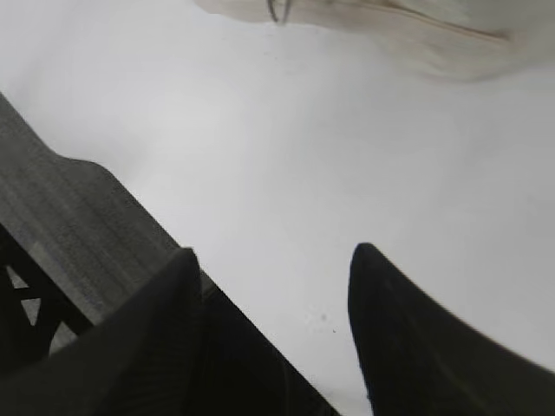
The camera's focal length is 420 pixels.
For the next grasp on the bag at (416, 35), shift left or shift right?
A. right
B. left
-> A
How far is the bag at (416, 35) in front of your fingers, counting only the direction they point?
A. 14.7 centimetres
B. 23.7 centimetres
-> A
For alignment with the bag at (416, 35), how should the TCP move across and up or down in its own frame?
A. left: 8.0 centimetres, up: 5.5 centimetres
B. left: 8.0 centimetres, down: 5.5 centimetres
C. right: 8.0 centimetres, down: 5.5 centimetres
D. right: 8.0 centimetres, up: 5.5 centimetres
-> D
